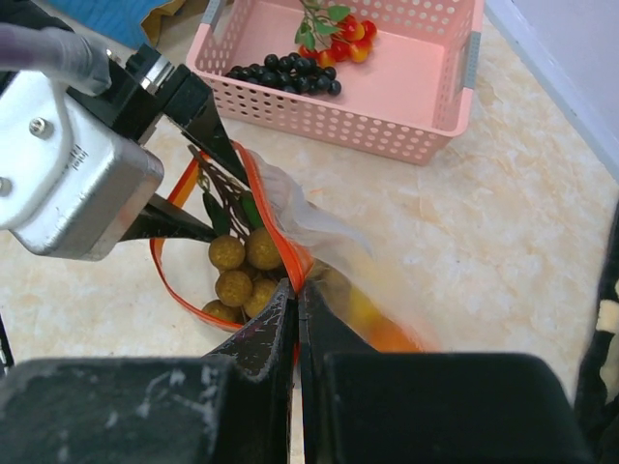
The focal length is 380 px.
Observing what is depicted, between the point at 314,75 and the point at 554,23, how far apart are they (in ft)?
1.100

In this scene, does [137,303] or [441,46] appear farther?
[441,46]

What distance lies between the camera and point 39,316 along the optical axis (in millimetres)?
380

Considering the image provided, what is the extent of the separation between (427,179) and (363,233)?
0.108m

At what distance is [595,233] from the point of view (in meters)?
0.447

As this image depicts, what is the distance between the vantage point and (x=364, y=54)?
1.544ft

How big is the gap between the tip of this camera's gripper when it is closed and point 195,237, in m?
0.119

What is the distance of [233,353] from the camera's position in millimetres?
79

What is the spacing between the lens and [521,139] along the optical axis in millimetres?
480

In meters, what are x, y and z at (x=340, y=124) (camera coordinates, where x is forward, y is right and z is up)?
(0.410, 0.034, 0.120)

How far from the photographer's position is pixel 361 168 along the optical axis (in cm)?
45.3

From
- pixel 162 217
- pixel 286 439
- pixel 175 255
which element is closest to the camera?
pixel 286 439

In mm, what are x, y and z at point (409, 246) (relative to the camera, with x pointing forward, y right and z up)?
(427, 113, -13)

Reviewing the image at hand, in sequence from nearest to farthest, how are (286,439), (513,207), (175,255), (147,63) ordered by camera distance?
(286,439) → (147,63) → (175,255) → (513,207)

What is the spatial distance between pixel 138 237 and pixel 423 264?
310 millimetres

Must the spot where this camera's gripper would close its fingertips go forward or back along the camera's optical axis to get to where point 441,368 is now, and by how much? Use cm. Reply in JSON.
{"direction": "back", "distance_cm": 11.6}

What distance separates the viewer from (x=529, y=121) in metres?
0.489

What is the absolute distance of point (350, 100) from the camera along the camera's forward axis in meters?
0.476

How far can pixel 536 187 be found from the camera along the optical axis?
18.13 inches

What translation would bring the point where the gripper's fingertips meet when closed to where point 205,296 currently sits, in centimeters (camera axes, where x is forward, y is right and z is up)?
(24.8, -10.5, -4.4)

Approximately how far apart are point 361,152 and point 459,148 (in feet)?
0.412

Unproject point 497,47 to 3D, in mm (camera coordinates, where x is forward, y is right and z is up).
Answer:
(523, 262, 261)

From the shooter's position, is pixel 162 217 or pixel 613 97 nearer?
pixel 162 217

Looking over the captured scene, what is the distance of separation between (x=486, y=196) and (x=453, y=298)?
0.133m

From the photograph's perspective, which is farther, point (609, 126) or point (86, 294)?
point (609, 126)

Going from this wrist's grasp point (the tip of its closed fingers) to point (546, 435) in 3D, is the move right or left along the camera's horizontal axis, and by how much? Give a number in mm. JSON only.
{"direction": "right", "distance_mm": 23}

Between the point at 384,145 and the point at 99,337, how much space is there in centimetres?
36.5
